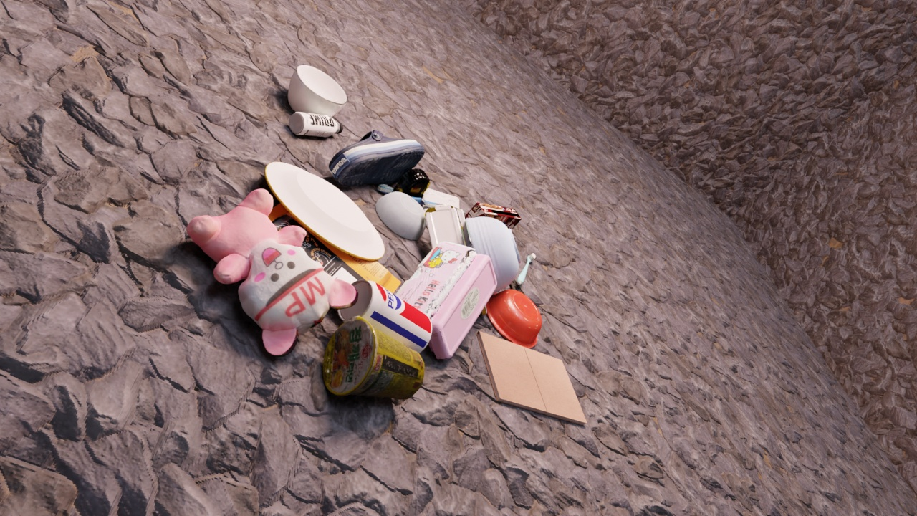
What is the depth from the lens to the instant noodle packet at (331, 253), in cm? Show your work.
Edges: (269, 214), (396, 289)
Physical span parallel to the image plane ≈ 22.0 cm
Span in the image = √((396 − 269)² + (289 − 214)²) = 147 px
Focal length ≈ 660 px
Distance from the camera = focal length × physical span / span in the image = 660 × 22.0 / 147 = 98.8 cm
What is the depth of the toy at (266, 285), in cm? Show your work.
Edges: (191, 219), (290, 350)
Physical span parallel to the image plane ≈ 21.0 cm
Span in the image = √((290 − 191)² + (350 − 219)²) = 164 px
Distance from the camera = focal length × physical span / span in the image = 660 × 21.0 / 164 = 84.5 cm
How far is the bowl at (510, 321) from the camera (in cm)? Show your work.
Edges: (492, 296), (537, 341)
Physical span parallel to the image plane ≈ 12.0 cm
Span in the image = √((537 − 492)² + (341 − 296)²) = 64 px
Distance from the camera = focal length × physical span / span in the image = 660 × 12.0 / 64 = 123.8 cm
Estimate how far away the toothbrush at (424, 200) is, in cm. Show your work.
Edges: (377, 192), (460, 199)
Physical span parallel to the image plane ≈ 16.3 cm
Span in the image = √((460 − 377)² + (199 − 192)²) = 83 px
Distance from the camera = focal length × physical span / span in the image = 660 × 16.3 / 83 = 129.6 cm
